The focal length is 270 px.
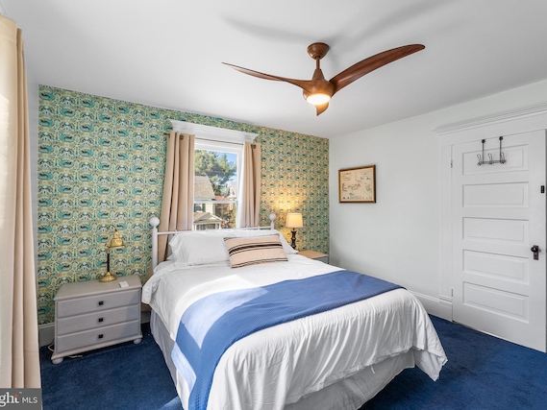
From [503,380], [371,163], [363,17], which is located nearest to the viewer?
[363,17]

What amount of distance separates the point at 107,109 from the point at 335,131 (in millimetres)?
2985

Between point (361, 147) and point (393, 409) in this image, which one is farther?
point (361, 147)

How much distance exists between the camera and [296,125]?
3883 mm

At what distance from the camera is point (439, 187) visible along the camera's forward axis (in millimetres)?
3208

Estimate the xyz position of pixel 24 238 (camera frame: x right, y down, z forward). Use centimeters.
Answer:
(-120, 16, 136)

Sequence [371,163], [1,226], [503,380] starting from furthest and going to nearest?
[371,163]
[503,380]
[1,226]

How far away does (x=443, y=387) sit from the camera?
6.57ft

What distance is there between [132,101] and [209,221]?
1.64m

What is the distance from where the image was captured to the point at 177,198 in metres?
3.26

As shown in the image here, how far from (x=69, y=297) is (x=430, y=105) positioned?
407 cm

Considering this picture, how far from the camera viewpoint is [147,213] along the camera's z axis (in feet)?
10.4

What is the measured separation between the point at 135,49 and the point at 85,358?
260cm

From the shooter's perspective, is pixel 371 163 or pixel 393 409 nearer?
pixel 393 409

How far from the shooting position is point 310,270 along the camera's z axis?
2.65 metres

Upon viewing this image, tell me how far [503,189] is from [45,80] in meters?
4.54

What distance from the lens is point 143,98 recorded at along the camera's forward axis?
117 inches

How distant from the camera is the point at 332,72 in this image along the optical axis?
7.59ft

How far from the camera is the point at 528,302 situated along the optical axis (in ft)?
8.38

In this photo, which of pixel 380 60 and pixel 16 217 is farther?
pixel 380 60

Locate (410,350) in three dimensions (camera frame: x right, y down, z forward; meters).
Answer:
(1.07, 1.13, 2.08)

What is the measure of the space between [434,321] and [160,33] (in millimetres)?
3876

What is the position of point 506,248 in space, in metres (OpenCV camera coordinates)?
(2.38, 0.44, 2.71)
